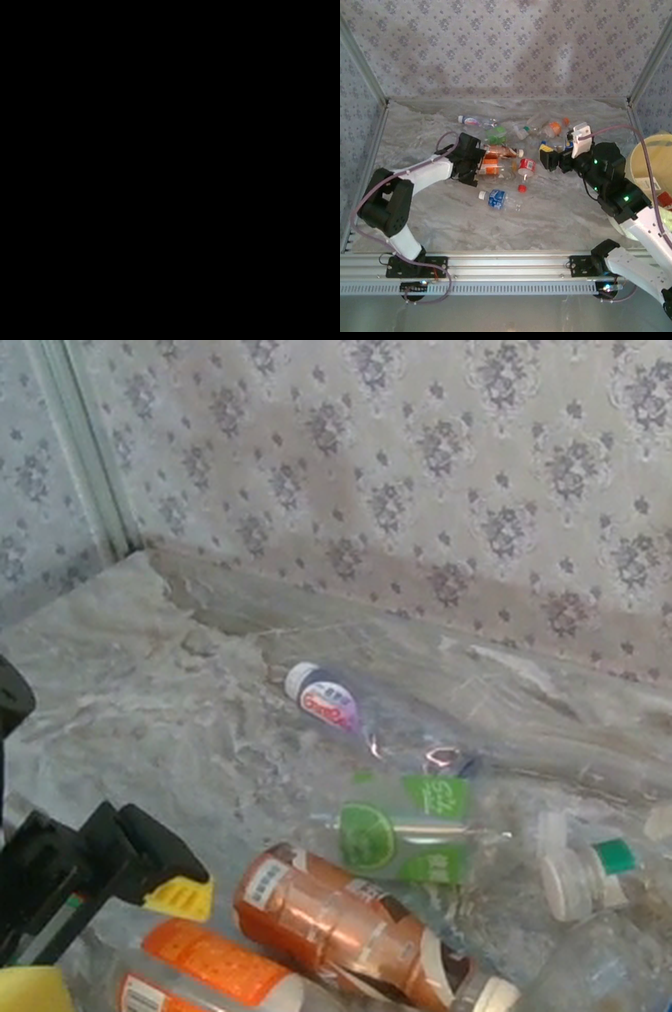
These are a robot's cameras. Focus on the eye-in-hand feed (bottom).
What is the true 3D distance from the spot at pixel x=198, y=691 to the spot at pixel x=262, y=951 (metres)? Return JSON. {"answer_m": 0.281}
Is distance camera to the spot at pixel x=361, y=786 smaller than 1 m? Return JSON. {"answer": true}
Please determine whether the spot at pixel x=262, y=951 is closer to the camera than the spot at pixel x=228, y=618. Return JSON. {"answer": true}
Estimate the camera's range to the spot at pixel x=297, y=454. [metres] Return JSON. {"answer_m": 0.760}
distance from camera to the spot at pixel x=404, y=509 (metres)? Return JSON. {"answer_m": 0.719}
